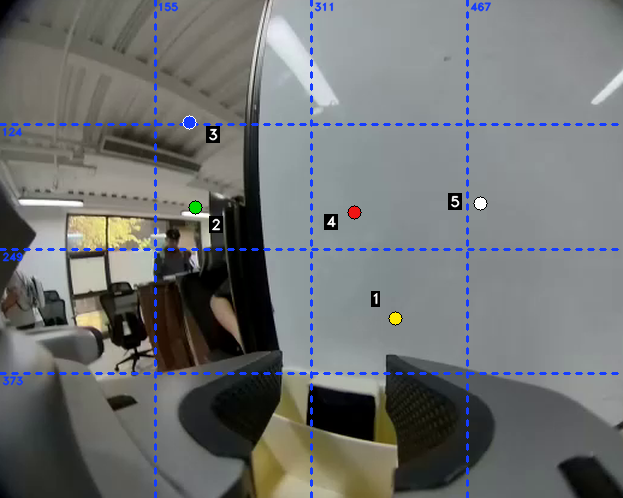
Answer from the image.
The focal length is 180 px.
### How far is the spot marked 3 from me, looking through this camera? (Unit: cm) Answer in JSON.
{"result_cm": 195.7}

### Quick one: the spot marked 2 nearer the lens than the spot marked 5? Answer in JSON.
{"result": false}

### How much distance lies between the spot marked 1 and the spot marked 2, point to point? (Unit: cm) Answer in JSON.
{"result_cm": 484.8}

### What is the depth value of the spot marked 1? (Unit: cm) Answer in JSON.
{"result_cm": 11.6}

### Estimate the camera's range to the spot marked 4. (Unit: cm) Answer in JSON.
{"result_cm": 13.0}

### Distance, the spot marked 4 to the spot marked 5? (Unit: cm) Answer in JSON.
{"result_cm": 8.9}

